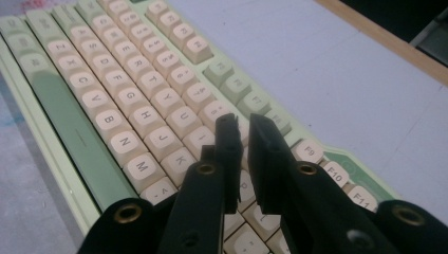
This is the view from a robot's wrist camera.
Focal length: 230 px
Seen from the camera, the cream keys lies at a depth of fourteen centimetres.
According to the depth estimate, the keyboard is fourteen centimetres from the camera.
